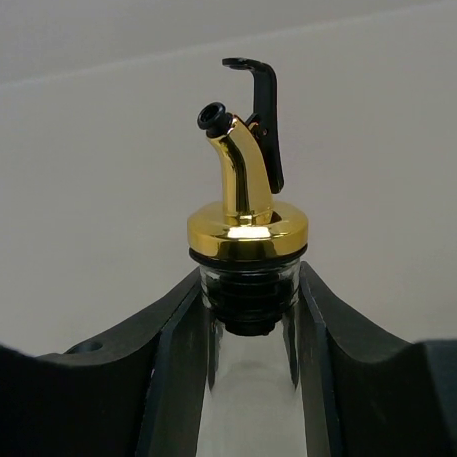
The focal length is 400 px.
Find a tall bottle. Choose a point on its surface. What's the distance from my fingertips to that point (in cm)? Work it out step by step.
Where the fingertips would meet: pixel (255, 271), depth ≈ 14.9 cm
Tall bottle: pixel (248, 237), depth ≈ 10.5 cm
Ahead = object depth − fingertip depth = 10.5 − 14.9 = -4.4 cm
Right of the fingertips ≈ 0.0 cm
Down from the fingertips ≈ -1.5 cm
Total distance = √(ahead² + right² + down²) = √((-4.4)² + 0.0² + (-1.5)²) = 4.6 cm
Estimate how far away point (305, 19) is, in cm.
28.1
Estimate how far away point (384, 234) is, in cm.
34.5
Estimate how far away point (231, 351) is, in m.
0.126
